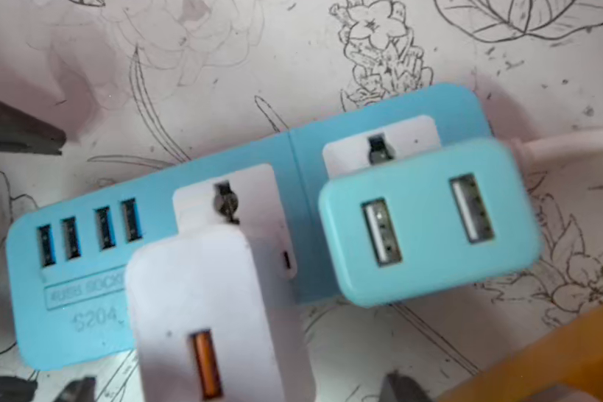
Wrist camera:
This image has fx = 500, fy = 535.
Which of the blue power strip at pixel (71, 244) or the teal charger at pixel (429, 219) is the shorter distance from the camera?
The teal charger is closest.
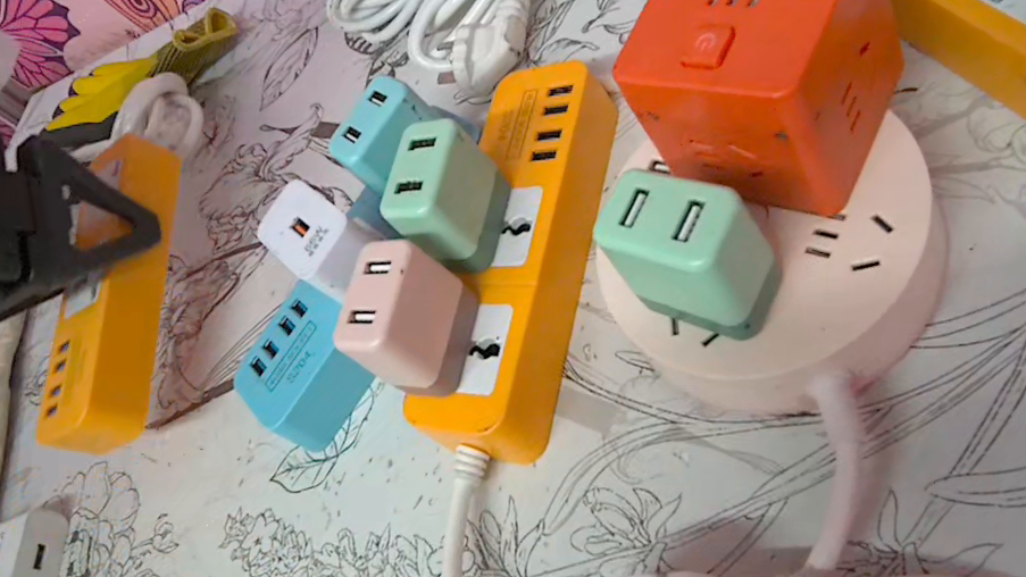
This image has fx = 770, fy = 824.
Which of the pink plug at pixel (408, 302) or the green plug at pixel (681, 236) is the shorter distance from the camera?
The green plug is closest.
